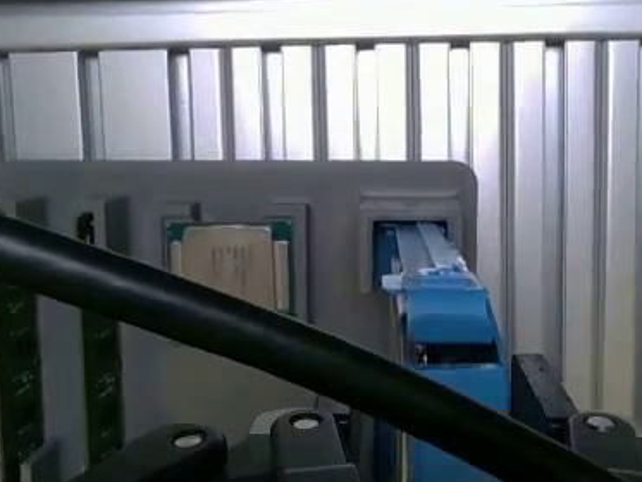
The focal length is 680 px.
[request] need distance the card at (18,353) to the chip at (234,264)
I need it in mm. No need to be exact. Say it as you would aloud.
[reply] one hundred millimetres
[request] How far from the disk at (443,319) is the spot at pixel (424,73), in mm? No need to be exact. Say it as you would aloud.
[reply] one hundred seventy-eight millimetres
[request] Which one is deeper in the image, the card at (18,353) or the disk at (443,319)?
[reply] the card
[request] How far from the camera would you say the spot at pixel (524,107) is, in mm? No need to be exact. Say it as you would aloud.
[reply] two hundred seventy-nine millimetres
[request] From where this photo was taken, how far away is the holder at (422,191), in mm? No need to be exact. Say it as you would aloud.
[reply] two hundred seventy-six millimetres
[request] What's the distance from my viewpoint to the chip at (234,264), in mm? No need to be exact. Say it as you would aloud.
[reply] two hundred seventy-seven millimetres
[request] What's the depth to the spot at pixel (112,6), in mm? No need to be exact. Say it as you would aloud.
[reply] two hundred ninety-two millimetres
